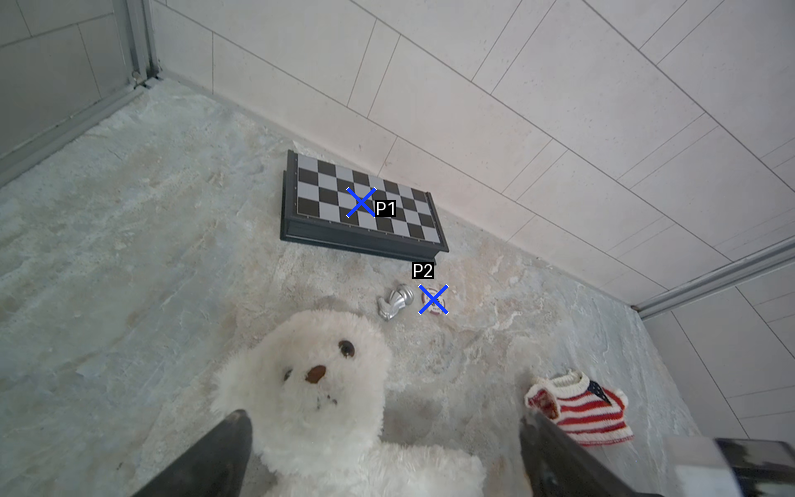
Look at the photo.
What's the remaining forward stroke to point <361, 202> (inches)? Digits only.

13.4

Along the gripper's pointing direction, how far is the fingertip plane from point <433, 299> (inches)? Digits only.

11.4

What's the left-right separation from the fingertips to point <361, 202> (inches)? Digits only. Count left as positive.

1.1

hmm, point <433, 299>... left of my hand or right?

right

